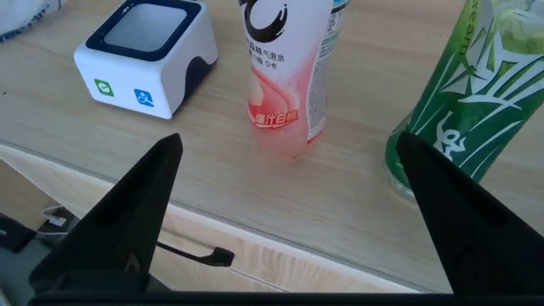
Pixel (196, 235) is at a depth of 27 centimeters.
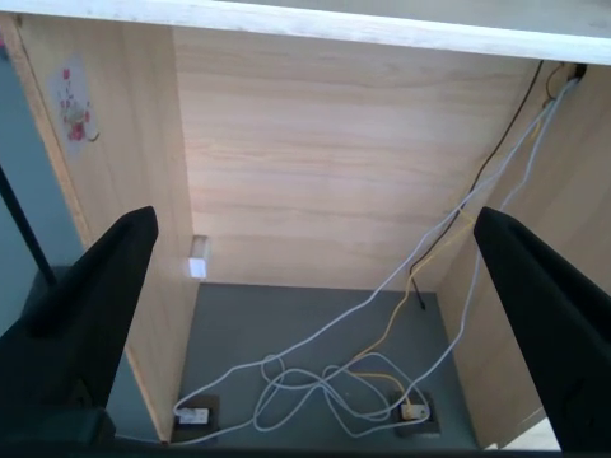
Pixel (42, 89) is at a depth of 33 centimeters.
